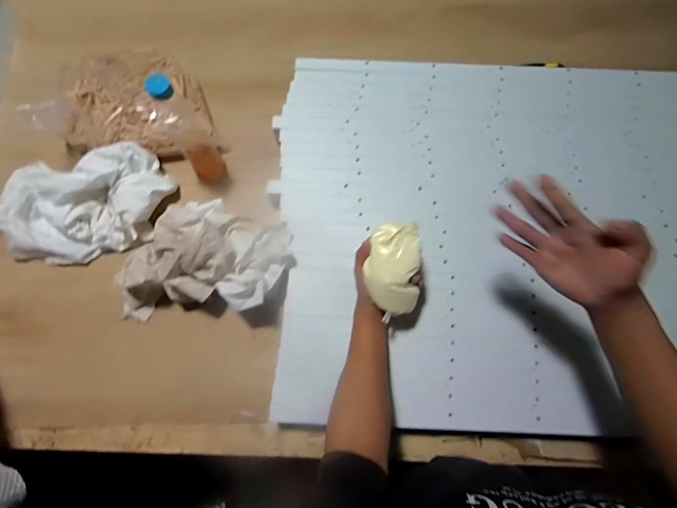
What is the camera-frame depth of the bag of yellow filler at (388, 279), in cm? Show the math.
Opposite edges: (387, 223), (387, 323)
True size across the line of sight ≈ 14.1 cm
Apparent size = 323 - 223 = 100 px
Focal length ≈ 340 px
Depth = focal length * true size / apparent size = 340 * 14.1 / 100 = 47.9 cm
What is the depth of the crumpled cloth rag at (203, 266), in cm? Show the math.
Opposite edges: (114, 277), (295, 260)
True size across the line of sight ≈ 29.5 cm
Apparent size = sqrt((295 - 114)^2 + (277 - 260)^2) = 182 px
Depth = focal length * true size / apparent size = 340 * 29.5 / 182 = 55.1 cm
